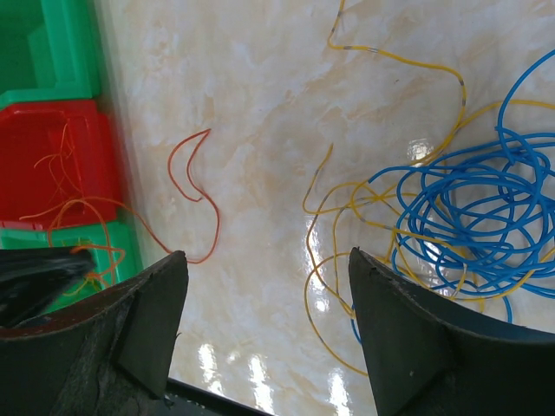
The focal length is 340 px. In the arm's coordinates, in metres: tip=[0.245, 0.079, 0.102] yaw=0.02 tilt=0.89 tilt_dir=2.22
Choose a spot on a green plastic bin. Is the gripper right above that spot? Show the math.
Green plastic bin: at (55, 55)
Spot straight below the gripper: (353, 220)
Offset right in the image ~ -0.277 m
Offset up in the image ~ 0.128 m
Image right, in the arm's axes = (cos(yaw), sin(yaw)) = (cos(0.02), sin(0.02)) = (1.000, 0.020)
Image up, in the arm's axes = (-sin(yaw), cos(yaw)) = (-0.020, 1.000)
Move = offset right * image right + offset up * image up = -0.277 * (1.000, 0.020) + 0.128 * (-0.020, 1.000) = (-0.280, 0.122) m
Target = tip + move = (0.245, 0.079) + (-0.280, 0.122) = (-0.035, 0.201) m
Length of the move = sqrt((-0.280)**2 + 0.122**2) = 0.305 m
Lined up (within 0.02 m)? 0.305 >= 0.02, so no
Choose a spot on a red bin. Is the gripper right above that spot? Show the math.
Red bin: at (56, 146)
Spot straight below the gripper: (353, 220)
Offset right in the image ~ -0.396 m
Offset up in the image ~ 0.044 m
Image right, in the arm's axes = (cos(yaw), sin(yaw)) = (cos(0.02), sin(0.02)) = (1.000, 0.020)
Image up, in the arm's axes = (-sin(yaw), cos(yaw)) = (-0.020, 1.000)
Move = offset right * image right + offset up * image up = -0.396 * (1.000, 0.020) + 0.044 * (-0.020, 1.000) = (-0.397, 0.036) m
Target = tip + move = (0.245, 0.079) + (-0.397, 0.036) = (-0.152, 0.115) m
Length of the move = sqrt((-0.397)**2 + 0.036**2) = 0.399 m
Lined up (within 0.02 m)? 0.399 >= 0.02, so no
